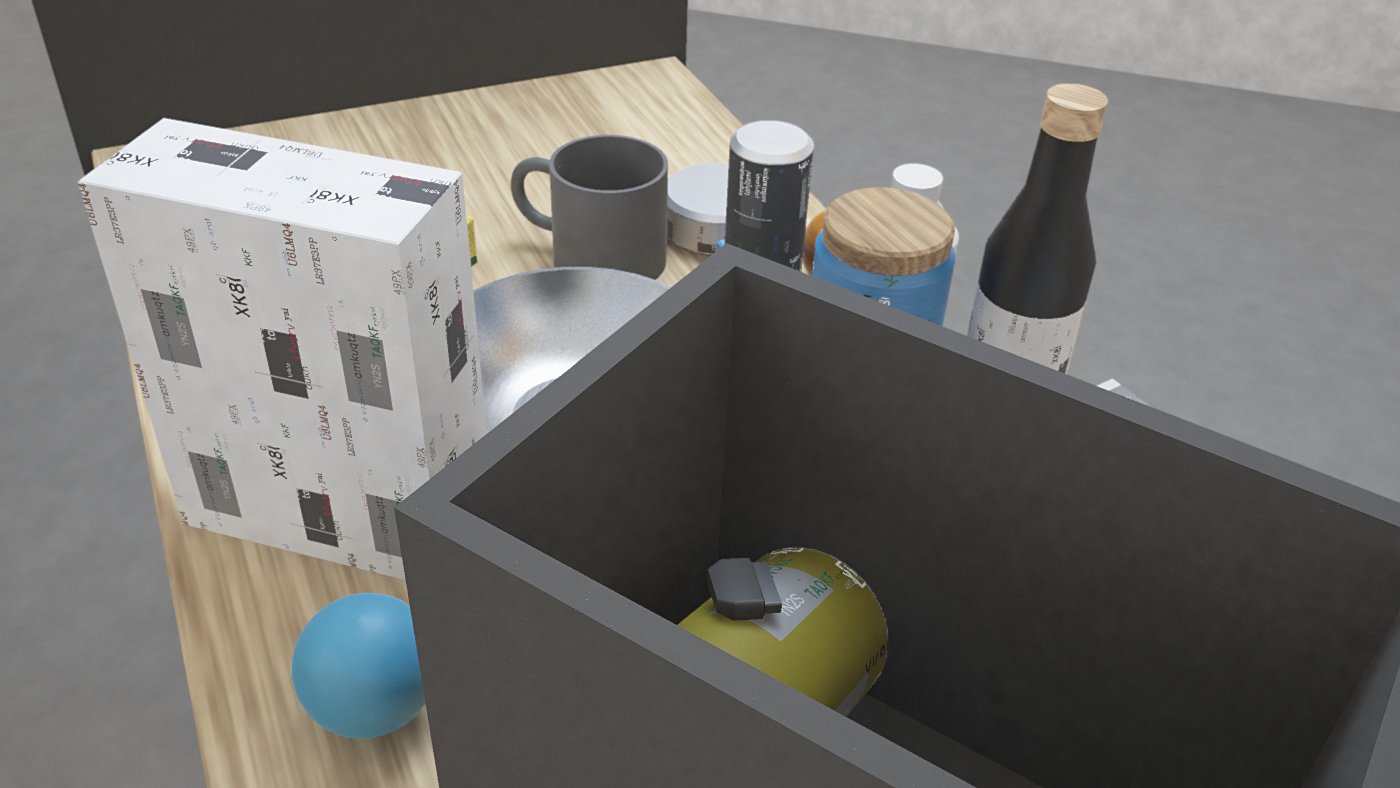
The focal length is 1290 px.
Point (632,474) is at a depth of 53.1 cm.
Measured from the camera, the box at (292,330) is 59.8 cm away.
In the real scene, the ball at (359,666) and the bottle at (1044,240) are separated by 40.2 cm, point to point.
